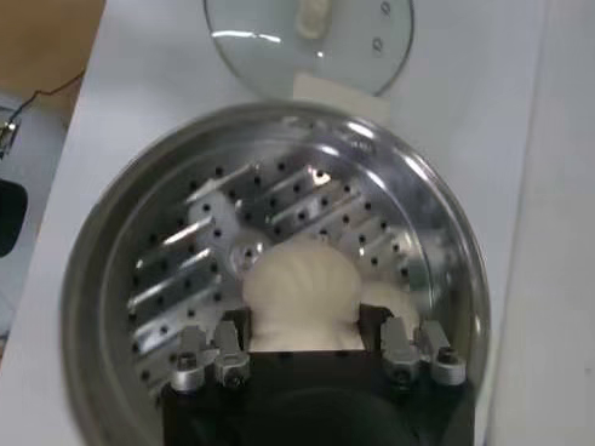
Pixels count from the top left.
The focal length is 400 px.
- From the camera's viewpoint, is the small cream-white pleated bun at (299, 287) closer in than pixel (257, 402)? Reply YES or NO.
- NO
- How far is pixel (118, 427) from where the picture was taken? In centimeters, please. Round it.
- 28 cm
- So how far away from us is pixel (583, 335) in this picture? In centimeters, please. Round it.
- 51 cm
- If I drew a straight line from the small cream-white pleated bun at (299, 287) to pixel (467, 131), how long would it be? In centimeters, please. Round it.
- 44 cm
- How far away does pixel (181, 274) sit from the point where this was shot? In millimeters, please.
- 330 mm
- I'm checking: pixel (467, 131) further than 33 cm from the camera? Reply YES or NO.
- YES
